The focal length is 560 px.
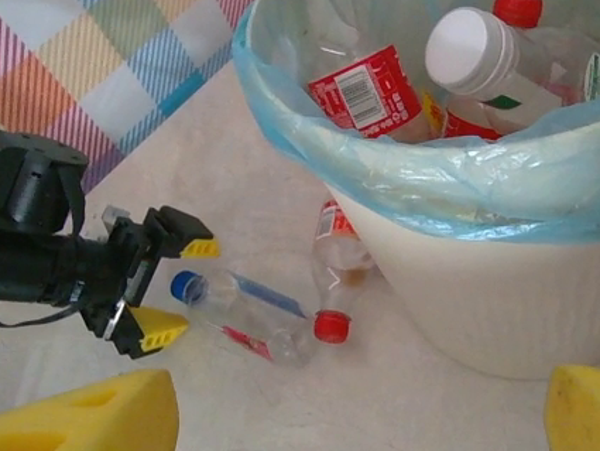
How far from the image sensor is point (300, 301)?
1.807 feet

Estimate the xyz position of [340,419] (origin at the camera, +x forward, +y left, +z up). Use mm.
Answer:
(472, -35, -161)

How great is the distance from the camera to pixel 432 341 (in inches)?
18.41

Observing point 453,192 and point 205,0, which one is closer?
point 453,192

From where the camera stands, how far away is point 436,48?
259 mm

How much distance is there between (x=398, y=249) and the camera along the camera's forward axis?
30.2 centimetres

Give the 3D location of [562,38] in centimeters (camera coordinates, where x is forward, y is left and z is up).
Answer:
(28.6, -14.4, 10.2)

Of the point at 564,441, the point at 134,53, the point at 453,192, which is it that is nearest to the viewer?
the point at 564,441

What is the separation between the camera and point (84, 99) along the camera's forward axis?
2.561 ft

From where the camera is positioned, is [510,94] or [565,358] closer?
[510,94]

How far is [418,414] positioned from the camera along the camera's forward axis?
1.474 ft

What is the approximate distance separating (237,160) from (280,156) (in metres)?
0.059

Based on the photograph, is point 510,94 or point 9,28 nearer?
point 510,94

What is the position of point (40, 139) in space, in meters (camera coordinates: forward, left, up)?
(0.435, 0.196, 0.066)

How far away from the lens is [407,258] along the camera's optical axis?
0.307 m

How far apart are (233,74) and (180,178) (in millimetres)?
194

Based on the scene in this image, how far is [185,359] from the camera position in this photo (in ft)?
1.847

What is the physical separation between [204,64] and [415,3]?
562mm

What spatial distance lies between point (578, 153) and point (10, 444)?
188 millimetres

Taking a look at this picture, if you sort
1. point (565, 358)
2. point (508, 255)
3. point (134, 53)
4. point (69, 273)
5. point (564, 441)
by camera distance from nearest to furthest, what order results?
point (564, 441)
point (508, 255)
point (565, 358)
point (69, 273)
point (134, 53)

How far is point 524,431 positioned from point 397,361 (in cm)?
11.5

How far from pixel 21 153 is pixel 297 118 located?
0.246m

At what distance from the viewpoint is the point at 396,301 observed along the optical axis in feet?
1.682
